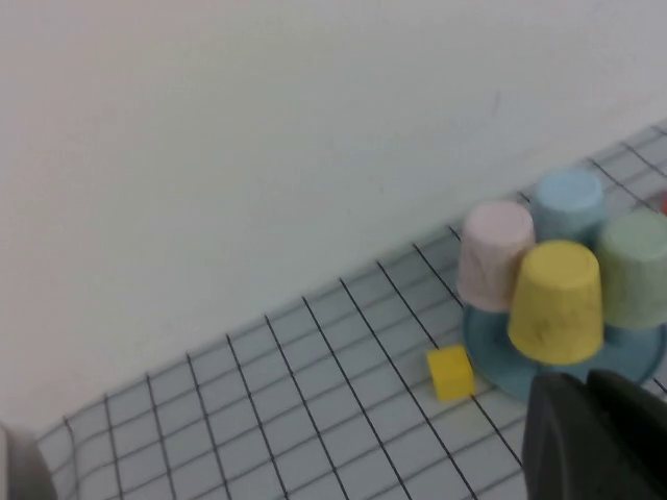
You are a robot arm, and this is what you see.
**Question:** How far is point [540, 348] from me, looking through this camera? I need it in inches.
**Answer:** 21.6 inches

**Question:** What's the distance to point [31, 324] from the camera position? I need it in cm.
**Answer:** 63.8 centimeters

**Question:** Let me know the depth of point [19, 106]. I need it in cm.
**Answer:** 50.1 centimeters

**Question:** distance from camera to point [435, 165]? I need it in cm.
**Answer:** 72.6 centimeters

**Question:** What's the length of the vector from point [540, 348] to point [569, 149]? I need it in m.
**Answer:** 0.353 meters

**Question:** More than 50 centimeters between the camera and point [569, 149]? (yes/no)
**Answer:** yes

